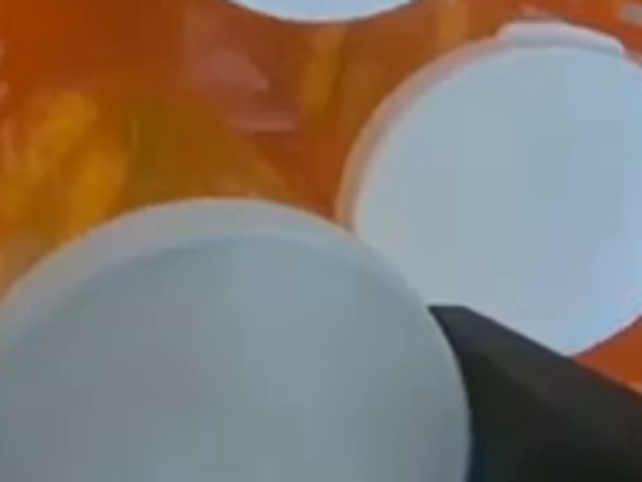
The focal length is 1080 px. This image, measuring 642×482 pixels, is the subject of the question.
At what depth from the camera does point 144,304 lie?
85mm

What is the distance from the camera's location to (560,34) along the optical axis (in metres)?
0.14

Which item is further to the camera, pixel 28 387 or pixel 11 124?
pixel 11 124

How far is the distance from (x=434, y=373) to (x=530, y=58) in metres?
0.05

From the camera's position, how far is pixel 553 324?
5.94 inches

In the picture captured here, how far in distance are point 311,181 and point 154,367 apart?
121 mm

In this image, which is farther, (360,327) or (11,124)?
(11,124)

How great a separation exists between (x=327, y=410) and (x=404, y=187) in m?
0.05

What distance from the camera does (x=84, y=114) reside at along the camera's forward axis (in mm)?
190

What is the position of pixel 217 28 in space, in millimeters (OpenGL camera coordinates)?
(-19, 38, -191)

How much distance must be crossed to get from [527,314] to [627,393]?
2.30 inches

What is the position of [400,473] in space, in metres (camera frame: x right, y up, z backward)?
(0.006, -0.019, -0.093)

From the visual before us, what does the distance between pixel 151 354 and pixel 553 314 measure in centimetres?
7.7

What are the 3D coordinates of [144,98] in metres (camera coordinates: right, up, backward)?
(-0.032, 0.026, -0.195)

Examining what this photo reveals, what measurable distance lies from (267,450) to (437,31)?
0.12m

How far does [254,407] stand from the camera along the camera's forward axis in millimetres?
88

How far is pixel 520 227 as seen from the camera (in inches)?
5.62

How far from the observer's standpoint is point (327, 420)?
0.09 m

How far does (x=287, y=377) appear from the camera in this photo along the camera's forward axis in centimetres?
8.8

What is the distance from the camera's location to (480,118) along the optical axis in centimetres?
13.4
